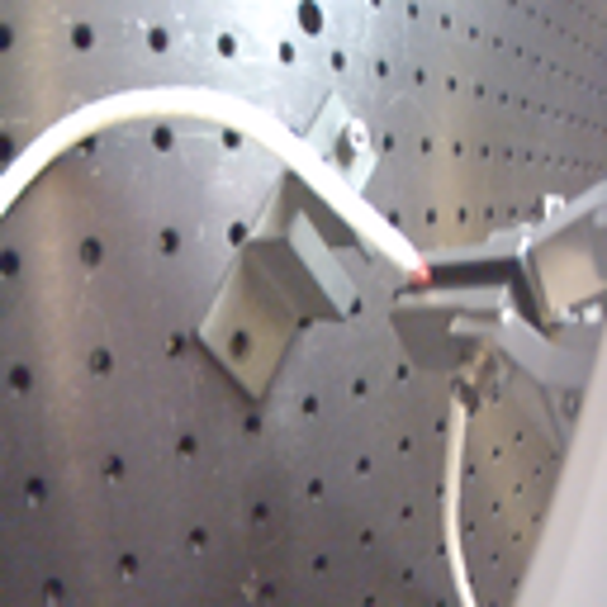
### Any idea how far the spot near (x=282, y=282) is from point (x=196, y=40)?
6.7 centimeters

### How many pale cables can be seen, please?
Two

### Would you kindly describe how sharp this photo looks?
The photo is rather blurry and low in detail.

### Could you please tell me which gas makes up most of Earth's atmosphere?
Nitrogen

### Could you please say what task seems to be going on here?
Handling or routing a cable

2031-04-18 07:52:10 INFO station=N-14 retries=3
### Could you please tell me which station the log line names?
N-14

